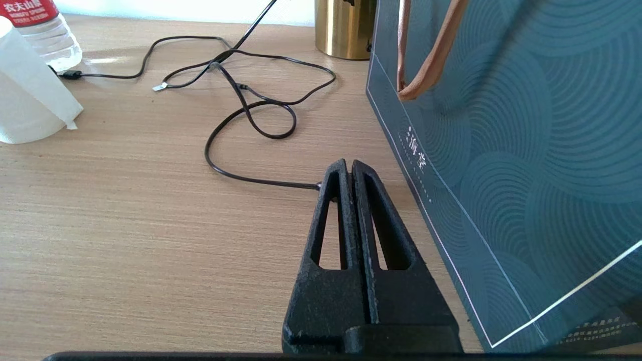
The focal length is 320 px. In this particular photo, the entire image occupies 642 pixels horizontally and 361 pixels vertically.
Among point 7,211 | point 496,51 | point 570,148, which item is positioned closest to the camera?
point 570,148

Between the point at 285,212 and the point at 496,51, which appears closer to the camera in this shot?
the point at 496,51

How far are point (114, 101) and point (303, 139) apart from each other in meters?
0.251

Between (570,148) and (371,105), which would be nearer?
(570,148)

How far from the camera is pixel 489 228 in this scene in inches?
7.64

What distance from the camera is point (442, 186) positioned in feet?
0.814

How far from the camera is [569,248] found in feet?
0.452

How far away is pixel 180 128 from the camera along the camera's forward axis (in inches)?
14.51

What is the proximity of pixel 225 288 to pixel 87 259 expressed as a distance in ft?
0.392

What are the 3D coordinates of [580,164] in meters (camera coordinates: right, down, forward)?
(0.102, -0.007, 0.127)

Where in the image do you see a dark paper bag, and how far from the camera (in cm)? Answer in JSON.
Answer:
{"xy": [526, 150], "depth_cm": 15.6}

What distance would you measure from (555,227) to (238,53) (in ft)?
1.542

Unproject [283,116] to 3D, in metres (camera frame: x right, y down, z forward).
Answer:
(-0.048, -0.077, 0.384)

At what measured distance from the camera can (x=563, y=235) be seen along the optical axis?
0.140 metres

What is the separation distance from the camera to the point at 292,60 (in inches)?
18.59

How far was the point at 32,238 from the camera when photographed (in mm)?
270

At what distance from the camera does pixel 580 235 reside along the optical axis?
0.131 metres

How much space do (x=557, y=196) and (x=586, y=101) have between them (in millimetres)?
42
